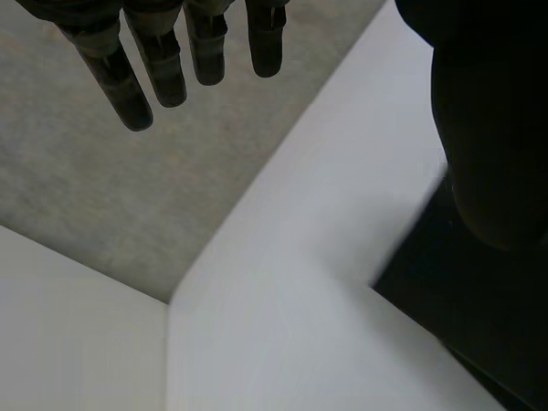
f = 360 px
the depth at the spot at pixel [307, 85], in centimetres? Maybe 66.4 centimetres.
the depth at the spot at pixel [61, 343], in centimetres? Maybe 45.1 centimetres.
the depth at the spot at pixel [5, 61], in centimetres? Maybe 54.3 centimetres.
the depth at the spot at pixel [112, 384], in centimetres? Maybe 44.5 centimetres.
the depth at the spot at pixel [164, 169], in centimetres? Maybe 65.1 centimetres.
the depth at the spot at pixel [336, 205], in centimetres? Maybe 41.5 centimetres.
